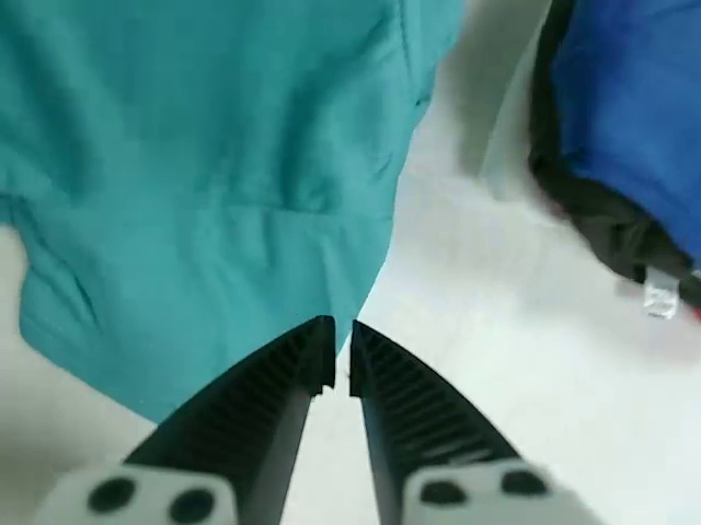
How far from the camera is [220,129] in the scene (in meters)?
0.209

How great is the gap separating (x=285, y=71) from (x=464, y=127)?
3.22 inches

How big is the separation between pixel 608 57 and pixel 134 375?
0.215 meters

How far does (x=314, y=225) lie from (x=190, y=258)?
5.6cm

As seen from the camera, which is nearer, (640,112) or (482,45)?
(640,112)

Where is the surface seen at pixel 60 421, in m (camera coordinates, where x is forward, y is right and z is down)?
(0.214, -0.130, 0.069)

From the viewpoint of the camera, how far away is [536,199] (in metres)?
0.194

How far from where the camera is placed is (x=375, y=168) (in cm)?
21.8

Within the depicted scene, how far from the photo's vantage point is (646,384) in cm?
24.6

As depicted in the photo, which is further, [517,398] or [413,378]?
[517,398]

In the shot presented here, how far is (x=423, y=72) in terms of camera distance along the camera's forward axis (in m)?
0.216

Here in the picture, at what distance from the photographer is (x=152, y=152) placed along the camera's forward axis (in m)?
0.207

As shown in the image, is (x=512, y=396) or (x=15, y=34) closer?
(x=15, y=34)

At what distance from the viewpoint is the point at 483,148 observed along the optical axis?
0.223 meters

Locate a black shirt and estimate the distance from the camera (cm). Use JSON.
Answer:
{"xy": [608, 224], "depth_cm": 16.7}

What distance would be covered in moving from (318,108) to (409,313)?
99 mm

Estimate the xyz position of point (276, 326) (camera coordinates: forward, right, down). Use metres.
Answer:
(0.221, -0.039, 0.029)

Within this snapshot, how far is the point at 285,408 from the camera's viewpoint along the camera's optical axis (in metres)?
0.098

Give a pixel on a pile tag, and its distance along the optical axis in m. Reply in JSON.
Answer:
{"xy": [659, 296], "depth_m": 0.211}
